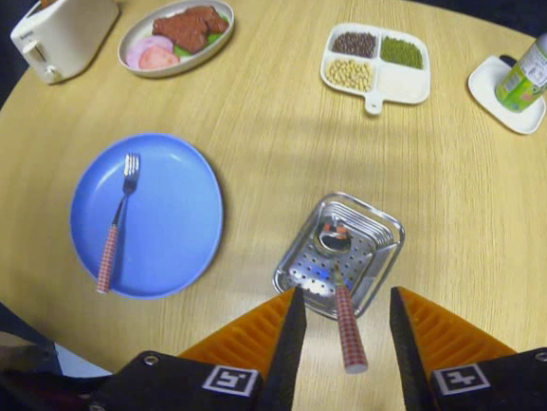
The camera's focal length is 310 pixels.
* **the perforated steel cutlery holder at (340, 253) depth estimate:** 29.2cm.
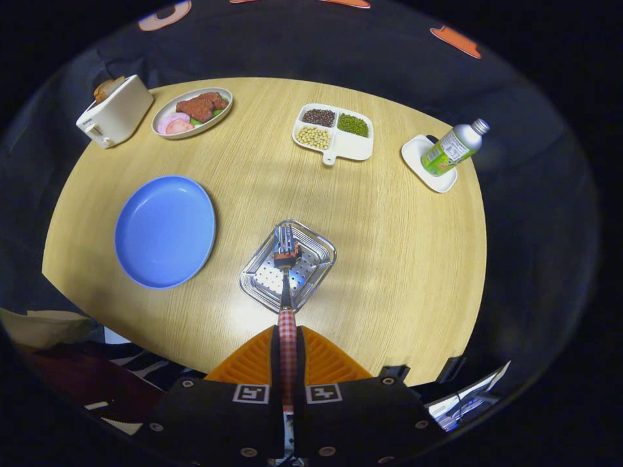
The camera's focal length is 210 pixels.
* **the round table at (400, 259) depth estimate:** 32.3cm.
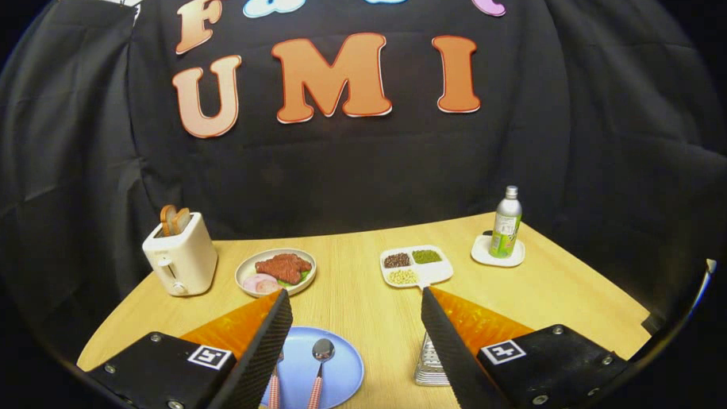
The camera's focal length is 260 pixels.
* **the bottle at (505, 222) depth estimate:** 49.1cm.
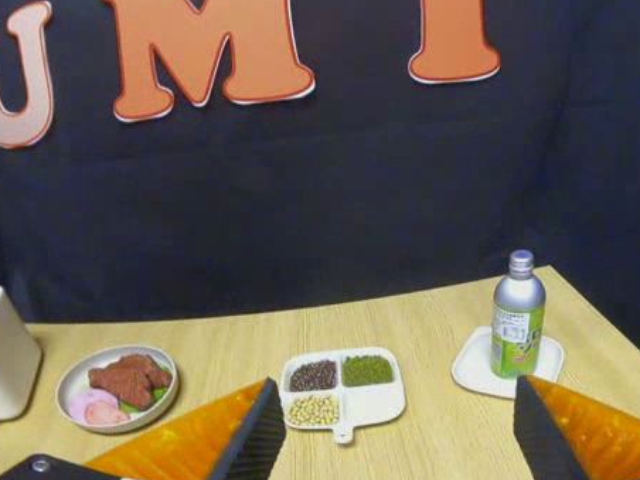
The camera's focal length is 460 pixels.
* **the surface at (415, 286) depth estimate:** 86.0cm.
